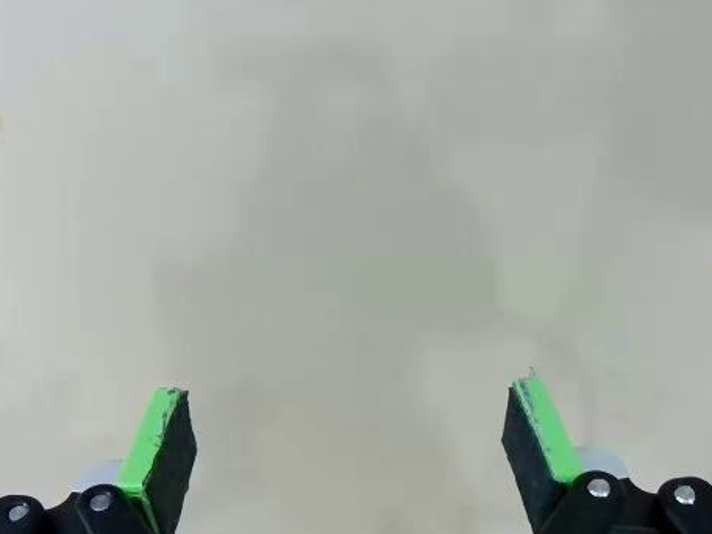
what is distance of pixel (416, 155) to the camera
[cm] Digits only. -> 25.8
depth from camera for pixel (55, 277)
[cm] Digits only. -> 27.1
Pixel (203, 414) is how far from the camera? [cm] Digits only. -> 25.8
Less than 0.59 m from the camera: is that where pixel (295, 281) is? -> Yes.
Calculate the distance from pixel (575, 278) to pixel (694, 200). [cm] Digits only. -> 7.6
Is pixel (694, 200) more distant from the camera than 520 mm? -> No.
